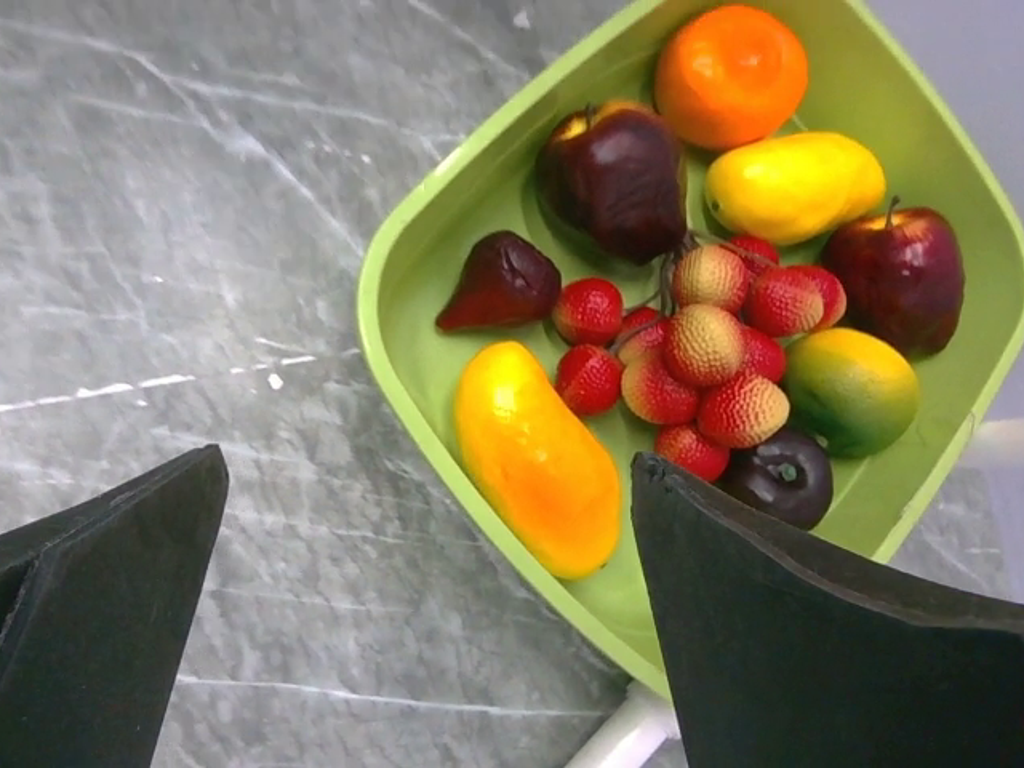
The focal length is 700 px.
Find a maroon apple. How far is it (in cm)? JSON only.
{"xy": [892, 252], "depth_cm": 38.6}
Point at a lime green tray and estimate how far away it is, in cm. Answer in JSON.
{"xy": [872, 100], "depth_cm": 40.3}
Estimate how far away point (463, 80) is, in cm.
39.2
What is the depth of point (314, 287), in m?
0.350
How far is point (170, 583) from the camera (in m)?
0.122
